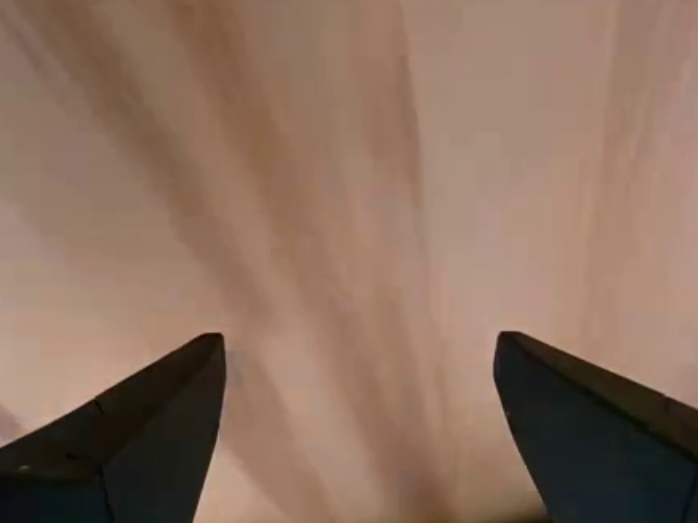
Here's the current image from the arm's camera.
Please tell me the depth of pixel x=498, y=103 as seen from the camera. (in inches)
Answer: 4.6 in.
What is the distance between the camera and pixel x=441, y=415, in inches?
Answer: Approximately 8.0 in.
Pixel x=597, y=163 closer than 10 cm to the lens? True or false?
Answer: false
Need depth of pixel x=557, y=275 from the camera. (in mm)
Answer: Around 161 mm.
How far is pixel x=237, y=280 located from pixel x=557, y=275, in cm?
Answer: approx 9.6 cm
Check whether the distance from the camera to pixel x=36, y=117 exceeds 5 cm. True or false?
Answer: true
